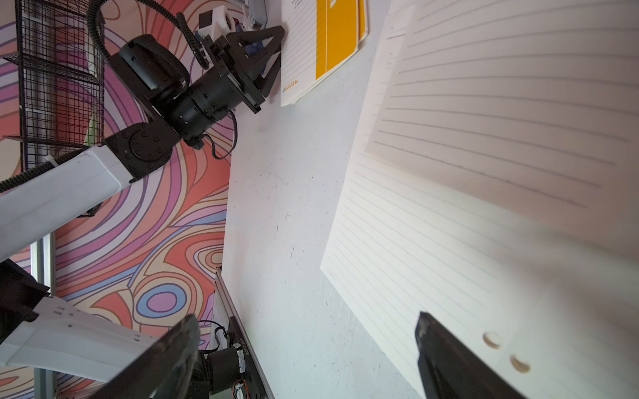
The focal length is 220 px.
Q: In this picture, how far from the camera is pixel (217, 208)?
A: 67.5 cm
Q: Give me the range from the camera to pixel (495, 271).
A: 12.2 cm
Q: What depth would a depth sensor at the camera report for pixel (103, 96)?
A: 46.6 cm
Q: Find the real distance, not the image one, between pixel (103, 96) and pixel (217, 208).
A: 34.4 cm
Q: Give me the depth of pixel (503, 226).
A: 12.0 cm
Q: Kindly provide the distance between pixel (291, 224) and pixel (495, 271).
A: 23.7 cm
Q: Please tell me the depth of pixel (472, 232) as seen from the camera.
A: 13.2 cm
